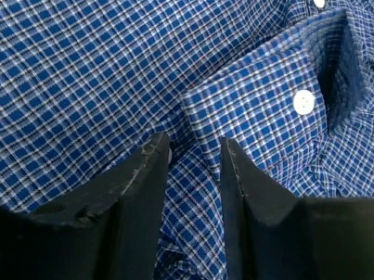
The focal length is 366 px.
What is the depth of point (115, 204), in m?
0.080
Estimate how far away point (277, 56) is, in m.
0.184
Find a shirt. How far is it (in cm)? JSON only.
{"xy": [77, 17], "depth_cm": 16.3}
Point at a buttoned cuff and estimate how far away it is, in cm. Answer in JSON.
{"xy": [305, 100], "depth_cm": 18.8}
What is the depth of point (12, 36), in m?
0.146
